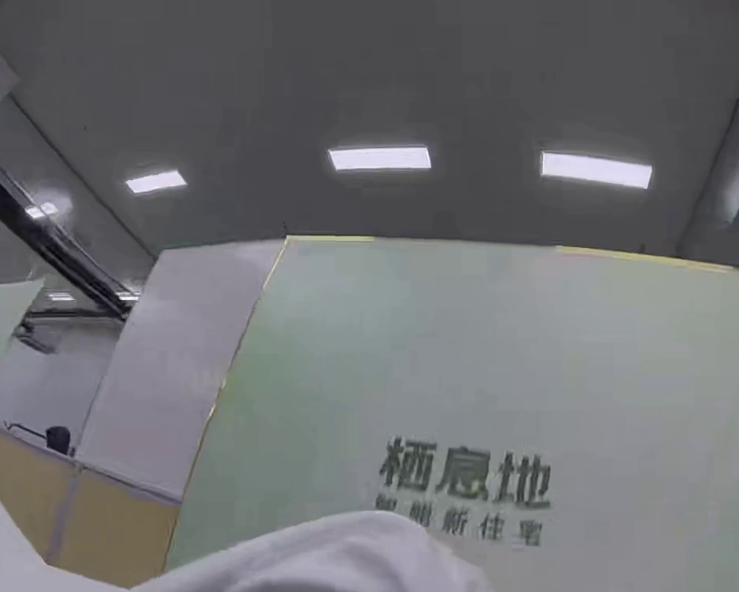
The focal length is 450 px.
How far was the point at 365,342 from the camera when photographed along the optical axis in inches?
38.99

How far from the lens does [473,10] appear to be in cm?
292.0

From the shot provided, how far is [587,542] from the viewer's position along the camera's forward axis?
596mm

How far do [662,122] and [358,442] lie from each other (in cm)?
370.5

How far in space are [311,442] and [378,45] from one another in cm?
344.3

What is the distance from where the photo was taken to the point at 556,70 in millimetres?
3083

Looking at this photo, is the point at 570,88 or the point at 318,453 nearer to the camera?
the point at 318,453

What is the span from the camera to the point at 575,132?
3.450 meters

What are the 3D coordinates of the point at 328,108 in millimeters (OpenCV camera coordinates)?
(-412, -1747, 4006)

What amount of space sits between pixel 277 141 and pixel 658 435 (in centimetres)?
447.9

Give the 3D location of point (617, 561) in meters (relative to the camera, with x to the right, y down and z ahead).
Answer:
(0.402, 0.420, 0.558)

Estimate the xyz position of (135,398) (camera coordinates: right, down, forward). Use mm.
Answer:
(-651, 245, 1117)

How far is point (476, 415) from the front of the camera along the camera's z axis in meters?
0.807

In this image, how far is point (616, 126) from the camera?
128.13 inches

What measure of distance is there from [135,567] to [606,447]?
102.5 centimetres

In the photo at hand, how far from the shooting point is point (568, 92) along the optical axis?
10.496ft

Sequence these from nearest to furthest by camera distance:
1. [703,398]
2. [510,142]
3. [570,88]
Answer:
[703,398] < [570,88] < [510,142]

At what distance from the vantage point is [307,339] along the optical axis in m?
1.043

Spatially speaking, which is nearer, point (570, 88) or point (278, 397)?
point (278, 397)

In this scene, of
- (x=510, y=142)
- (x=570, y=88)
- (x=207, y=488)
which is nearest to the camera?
(x=207, y=488)

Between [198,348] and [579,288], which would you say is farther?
[198,348]

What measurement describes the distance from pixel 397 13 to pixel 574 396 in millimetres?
3353

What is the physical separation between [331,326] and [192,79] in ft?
13.445
